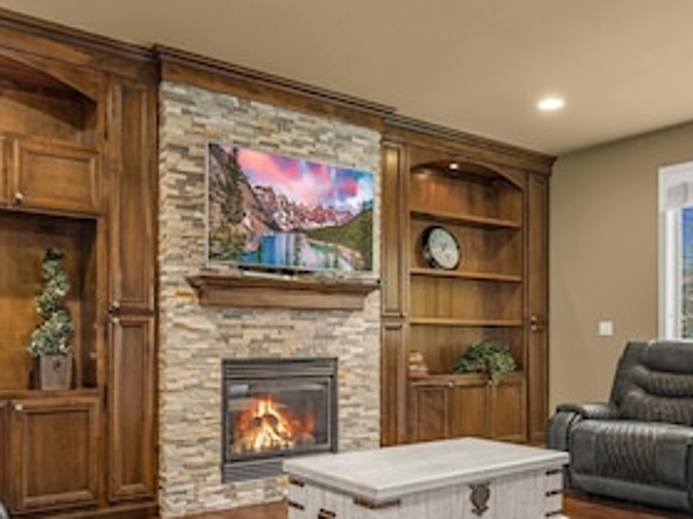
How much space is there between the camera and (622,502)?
421 cm

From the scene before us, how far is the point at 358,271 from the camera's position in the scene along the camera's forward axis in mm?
5084

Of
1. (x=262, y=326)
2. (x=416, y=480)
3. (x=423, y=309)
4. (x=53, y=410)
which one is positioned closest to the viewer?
(x=416, y=480)

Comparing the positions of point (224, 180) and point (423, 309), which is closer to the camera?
point (224, 180)

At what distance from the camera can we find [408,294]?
18.9ft

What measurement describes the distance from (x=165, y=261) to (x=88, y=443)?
1142 mm

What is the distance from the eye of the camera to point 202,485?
4189 mm

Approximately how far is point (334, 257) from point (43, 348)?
195 cm

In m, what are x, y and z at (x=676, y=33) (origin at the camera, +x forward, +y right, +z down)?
(4.06, 1.84, -1.22)

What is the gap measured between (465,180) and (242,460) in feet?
11.7

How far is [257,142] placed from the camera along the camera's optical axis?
187 inches

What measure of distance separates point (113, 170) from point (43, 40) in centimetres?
73

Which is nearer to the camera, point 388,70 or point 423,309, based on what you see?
point 388,70

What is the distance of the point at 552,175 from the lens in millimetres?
6757

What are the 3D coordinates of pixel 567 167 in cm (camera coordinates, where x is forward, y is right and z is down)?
(663, 205, -81)

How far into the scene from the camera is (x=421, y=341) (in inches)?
242

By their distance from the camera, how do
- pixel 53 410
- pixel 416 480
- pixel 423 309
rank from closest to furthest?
1. pixel 416 480
2. pixel 53 410
3. pixel 423 309

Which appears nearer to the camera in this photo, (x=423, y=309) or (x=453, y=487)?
(x=453, y=487)

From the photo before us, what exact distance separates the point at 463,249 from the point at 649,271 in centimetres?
165

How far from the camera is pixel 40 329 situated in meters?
4.15

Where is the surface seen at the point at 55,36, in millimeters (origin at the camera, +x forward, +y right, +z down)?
(4110, -1567, -1172)

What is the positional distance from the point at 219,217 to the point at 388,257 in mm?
1537

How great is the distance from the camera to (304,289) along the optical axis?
477 cm
